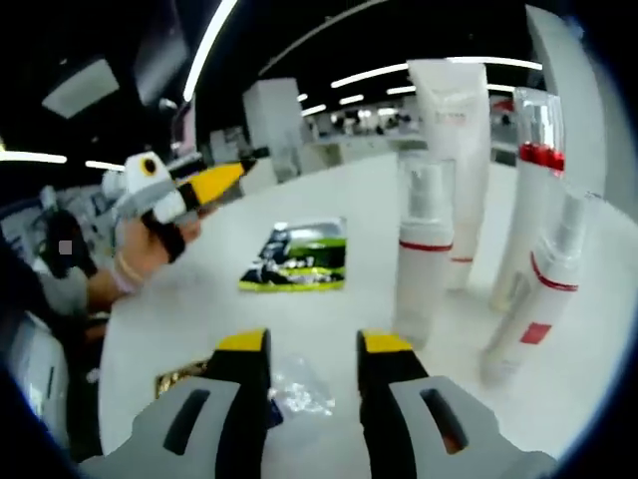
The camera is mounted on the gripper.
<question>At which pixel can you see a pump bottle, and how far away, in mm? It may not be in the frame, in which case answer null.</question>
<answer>[424, 254], 90 millimetres</answer>
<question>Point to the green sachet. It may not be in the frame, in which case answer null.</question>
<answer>[299, 261]</answer>
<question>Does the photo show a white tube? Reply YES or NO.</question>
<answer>YES.</answer>
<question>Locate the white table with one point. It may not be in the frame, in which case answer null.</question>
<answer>[329, 319]</answer>
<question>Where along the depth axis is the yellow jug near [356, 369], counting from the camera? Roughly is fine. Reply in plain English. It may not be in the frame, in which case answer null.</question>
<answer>null</answer>
